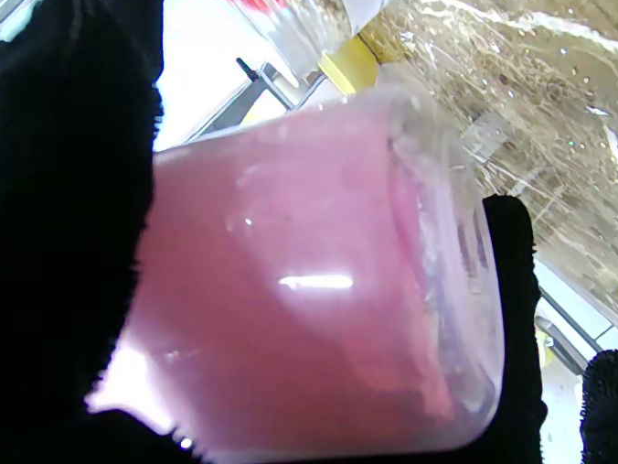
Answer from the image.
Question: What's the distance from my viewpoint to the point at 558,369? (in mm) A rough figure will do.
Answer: 586 mm

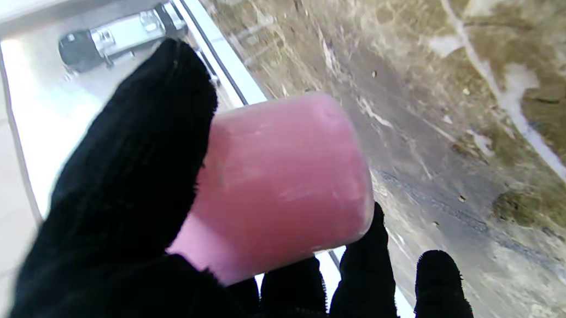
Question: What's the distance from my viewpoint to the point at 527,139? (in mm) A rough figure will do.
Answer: 109 mm

